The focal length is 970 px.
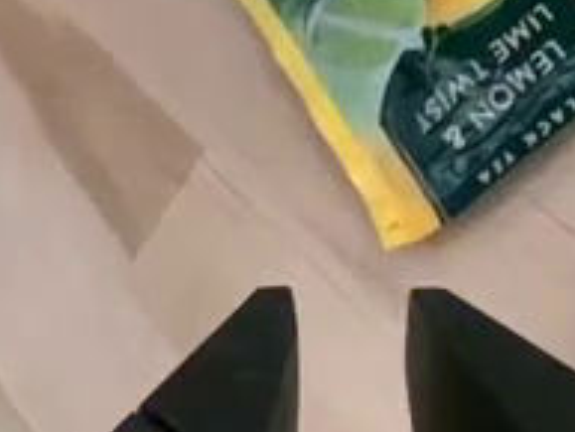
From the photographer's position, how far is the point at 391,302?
7.02 inches

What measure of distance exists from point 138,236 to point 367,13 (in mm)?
73

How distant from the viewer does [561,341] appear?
0.160 metres

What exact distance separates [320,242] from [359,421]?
34mm

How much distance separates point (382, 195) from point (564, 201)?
0.033 m

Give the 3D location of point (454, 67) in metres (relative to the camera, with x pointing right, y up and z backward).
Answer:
(0.029, 0.026, -0.170)

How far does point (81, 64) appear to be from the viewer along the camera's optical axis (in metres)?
0.233

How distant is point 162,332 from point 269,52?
6.4 cm

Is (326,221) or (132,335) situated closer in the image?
(326,221)

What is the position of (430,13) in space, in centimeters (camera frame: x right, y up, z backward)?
(2.6, 3.7, -17.3)

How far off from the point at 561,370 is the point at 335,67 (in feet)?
0.366

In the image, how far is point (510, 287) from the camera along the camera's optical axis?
0.165 m

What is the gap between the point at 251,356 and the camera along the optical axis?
8.6cm

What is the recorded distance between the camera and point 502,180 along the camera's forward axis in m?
0.164

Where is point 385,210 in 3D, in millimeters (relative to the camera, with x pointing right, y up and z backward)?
(18, 1, -176)

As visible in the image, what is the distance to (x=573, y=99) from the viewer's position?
0.157m

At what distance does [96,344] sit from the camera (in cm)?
22.1

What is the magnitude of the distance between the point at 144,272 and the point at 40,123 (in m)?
0.053

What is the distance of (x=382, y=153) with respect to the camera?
0.583 ft

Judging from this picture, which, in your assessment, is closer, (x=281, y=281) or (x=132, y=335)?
(x=281, y=281)
